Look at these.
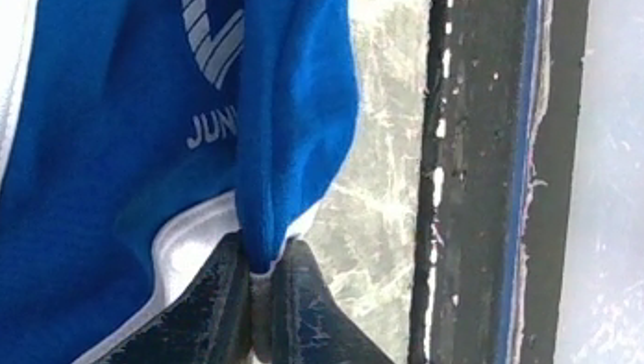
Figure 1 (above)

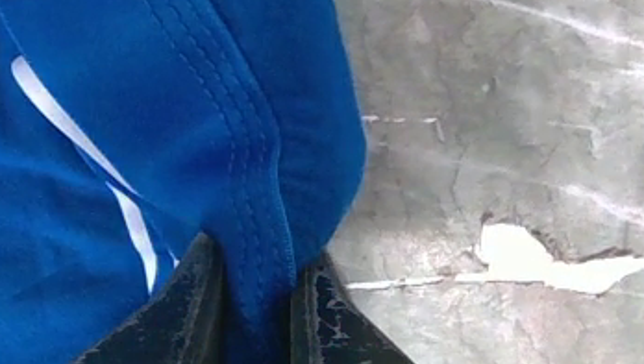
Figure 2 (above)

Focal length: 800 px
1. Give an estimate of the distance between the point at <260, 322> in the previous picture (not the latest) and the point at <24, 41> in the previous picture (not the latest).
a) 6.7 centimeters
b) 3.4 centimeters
a)
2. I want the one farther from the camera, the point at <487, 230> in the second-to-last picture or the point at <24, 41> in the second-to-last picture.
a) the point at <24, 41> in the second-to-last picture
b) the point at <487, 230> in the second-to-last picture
b)
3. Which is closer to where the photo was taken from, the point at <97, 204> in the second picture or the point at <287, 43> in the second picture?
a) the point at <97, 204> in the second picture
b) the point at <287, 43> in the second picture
b)
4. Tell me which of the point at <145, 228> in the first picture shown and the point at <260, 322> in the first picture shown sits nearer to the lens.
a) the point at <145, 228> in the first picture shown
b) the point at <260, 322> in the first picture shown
b)
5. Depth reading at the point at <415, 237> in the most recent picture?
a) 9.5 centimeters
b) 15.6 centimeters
b)
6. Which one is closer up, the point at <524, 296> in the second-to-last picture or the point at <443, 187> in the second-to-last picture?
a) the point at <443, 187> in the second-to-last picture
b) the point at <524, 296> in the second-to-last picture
a)
